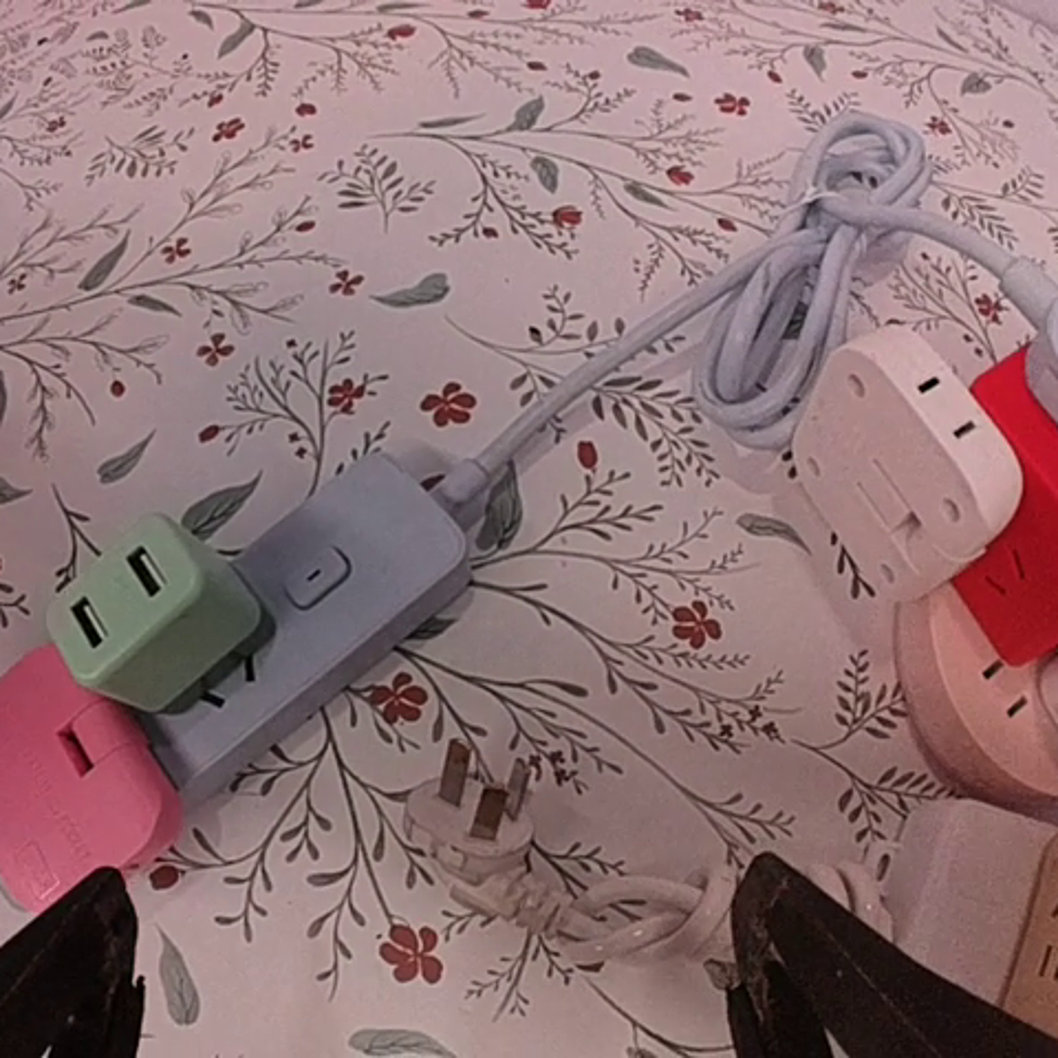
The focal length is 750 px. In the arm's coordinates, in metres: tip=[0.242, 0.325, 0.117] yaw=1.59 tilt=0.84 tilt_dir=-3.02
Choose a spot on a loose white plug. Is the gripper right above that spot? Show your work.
Loose white plug: at (474, 821)
Going straight down, the gripper lands at: (471, 875)
Error right in the picture: about 0.001 m
Error up in the picture: about 0.013 m
Picture right, in the arm's axes = (cos(yaw), sin(yaw)) = (cos(1.59), sin(1.59)) = (-0.019, 1.000)
Picture up, in the arm's axes = (-sin(yaw), cos(yaw)) = (-1.000, -0.019)
Move = error right * picture right + error up * picture up = 0.001 * (-0.019, 1.000) + 0.013 * (-1.000, -0.019) = (-0.013, 0.001) m
Goal = tip + move = (0.242, 0.325) + (-0.013, 0.001) = (0.229, 0.326) m
Distance to move = sqrt((-0.013)^2 + 0.001^2) = 0.013 m
Lined up (within 0.02 m)? 0.013 < 0.02, so yes
